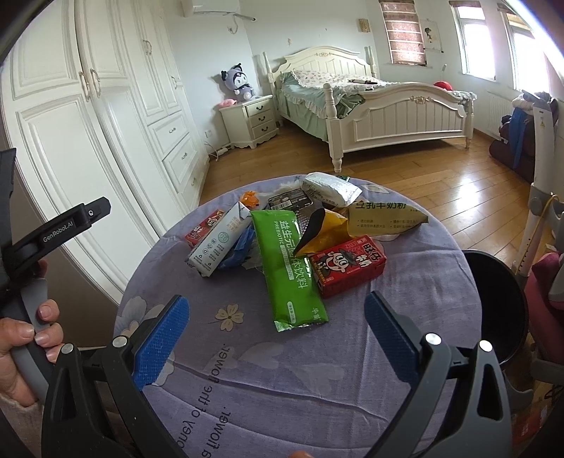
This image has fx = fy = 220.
**How far would I have to move to get from the desk at (x=318, y=388) to point (x=430, y=263) in a straight line?**
~206 mm

**How far would I have to move to get from point (x=108, y=197) to point (x=319, y=134) in a straight line?**
~1589 mm

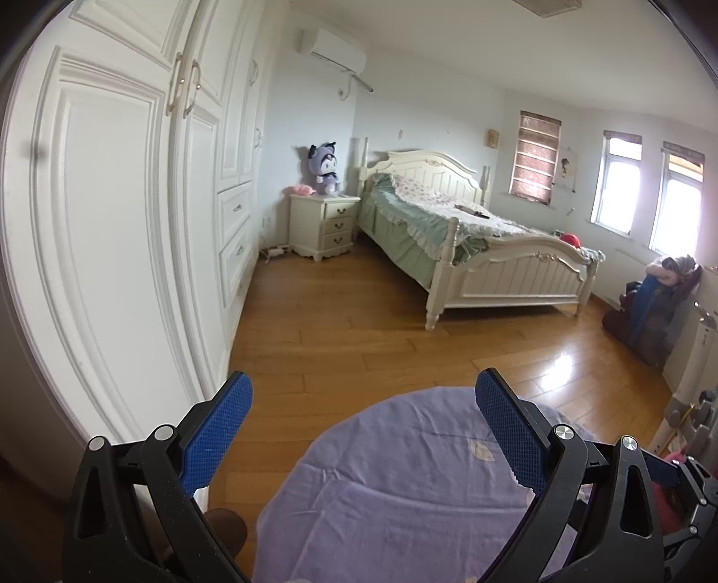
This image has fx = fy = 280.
**How far would I have to move to get from point (x=434, y=458) to the round tabletop at (x=404, y=502) in a straight line?**
~79 mm

**How far would I have to move to get from point (x=300, y=310) to point (x=542, y=99) in a straight line?**
~4317 mm

